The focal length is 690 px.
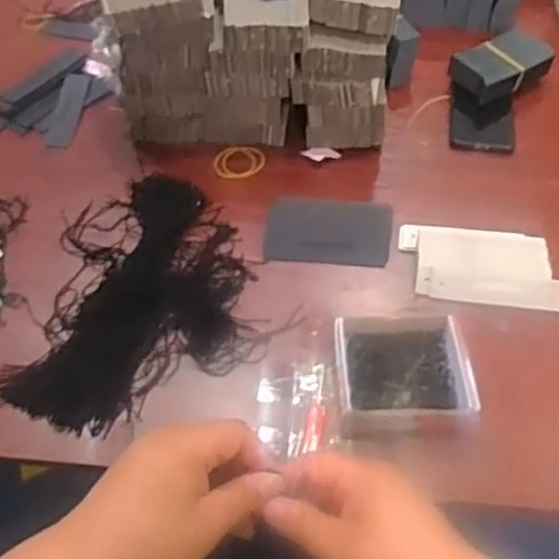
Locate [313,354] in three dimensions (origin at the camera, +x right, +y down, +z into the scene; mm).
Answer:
(32, 67, 635)

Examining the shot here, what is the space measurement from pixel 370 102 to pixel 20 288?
41.4cm

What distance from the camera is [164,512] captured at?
1.182 feet

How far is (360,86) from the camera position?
2.396 feet

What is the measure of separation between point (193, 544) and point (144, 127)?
0.556 metres

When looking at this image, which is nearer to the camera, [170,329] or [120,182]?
[170,329]

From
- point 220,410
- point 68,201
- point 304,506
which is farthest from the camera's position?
point 68,201

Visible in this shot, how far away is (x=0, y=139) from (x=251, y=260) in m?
0.356

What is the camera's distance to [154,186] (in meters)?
0.761

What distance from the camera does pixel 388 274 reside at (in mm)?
698

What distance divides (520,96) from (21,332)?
64.9 cm

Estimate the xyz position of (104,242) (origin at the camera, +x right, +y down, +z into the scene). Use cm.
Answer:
(-18.1, -4.0, 71.6)

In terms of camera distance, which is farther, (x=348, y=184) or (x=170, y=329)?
(x=348, y=184)

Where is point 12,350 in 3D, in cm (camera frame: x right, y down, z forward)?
(-24.0, 6.2, 63.3)

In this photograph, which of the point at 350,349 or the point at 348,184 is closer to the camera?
the point at 350,349

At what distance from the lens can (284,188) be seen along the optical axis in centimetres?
77.5

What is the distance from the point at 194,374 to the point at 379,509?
0.886 feet

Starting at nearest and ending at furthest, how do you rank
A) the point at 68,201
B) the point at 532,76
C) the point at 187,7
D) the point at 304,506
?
1. the point at 304,506
2. the point at 187,7
3. the point at 68,201
4. the point at 532,76

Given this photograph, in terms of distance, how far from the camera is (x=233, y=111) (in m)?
0.784

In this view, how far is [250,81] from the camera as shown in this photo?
74.2 cm

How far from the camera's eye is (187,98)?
779 mm

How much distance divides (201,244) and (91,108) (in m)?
0.276

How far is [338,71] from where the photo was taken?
720 mm
